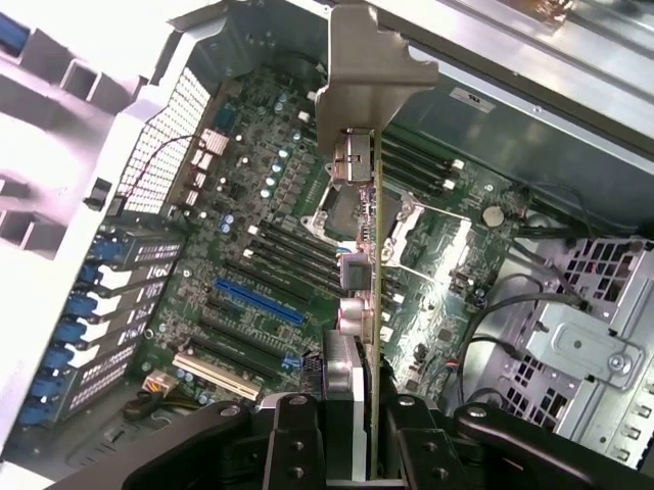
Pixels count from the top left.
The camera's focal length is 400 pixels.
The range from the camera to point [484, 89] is 233 mm.
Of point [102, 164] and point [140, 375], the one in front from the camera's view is point [102, 164].
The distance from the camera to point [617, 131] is 234 mm.
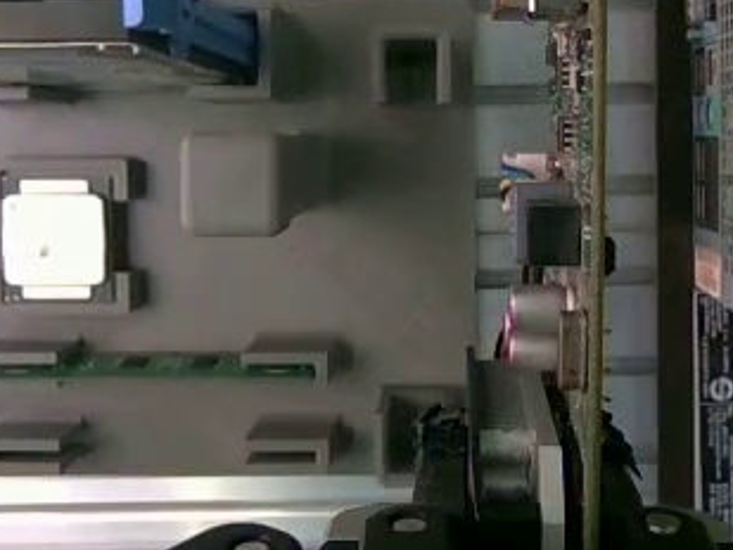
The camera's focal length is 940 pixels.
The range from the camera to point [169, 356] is 413 mm.
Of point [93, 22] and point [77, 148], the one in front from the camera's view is point [93, 22].
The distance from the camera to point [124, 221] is 411 mm.
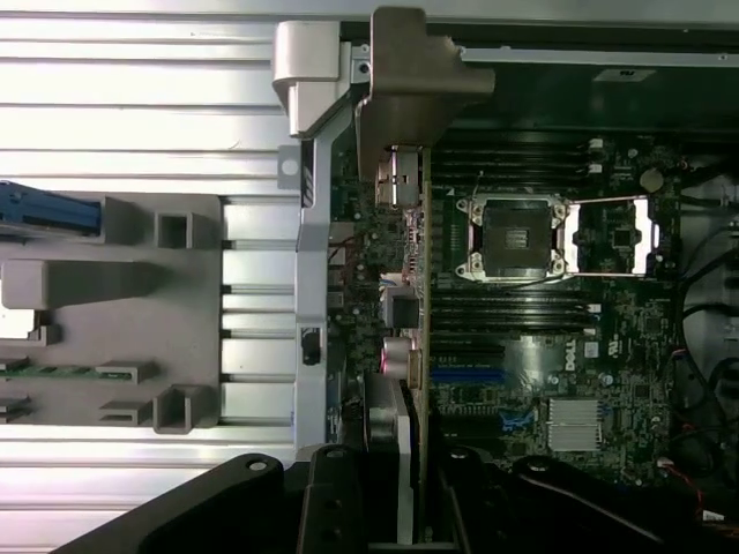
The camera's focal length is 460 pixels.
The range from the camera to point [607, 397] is 390 mm.
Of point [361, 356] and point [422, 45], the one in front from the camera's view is point [422, 45].
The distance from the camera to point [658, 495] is 391 mm.
